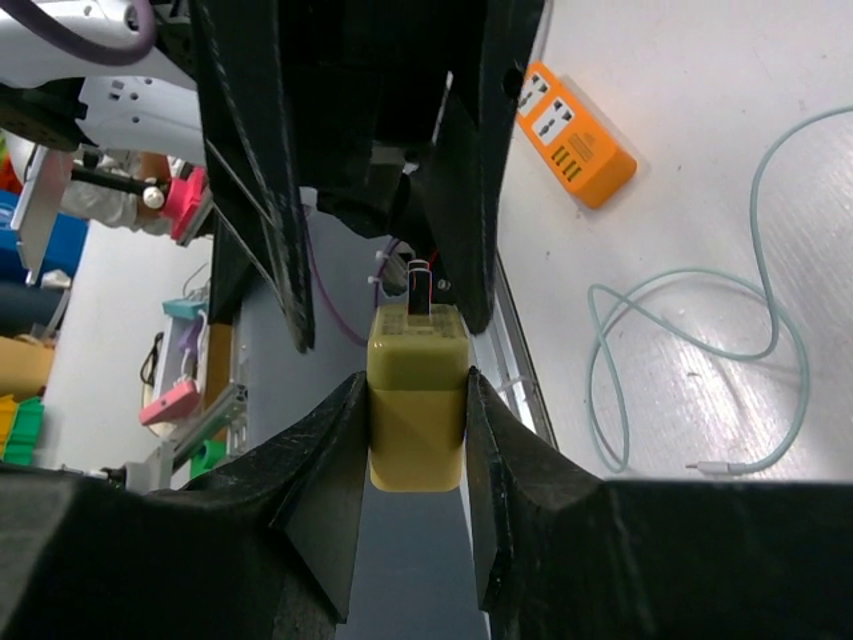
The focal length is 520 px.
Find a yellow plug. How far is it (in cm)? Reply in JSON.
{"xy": [416, 402], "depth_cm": 13.4}
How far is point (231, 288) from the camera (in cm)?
94.0
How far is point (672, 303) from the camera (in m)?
0.35
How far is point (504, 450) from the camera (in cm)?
8.8
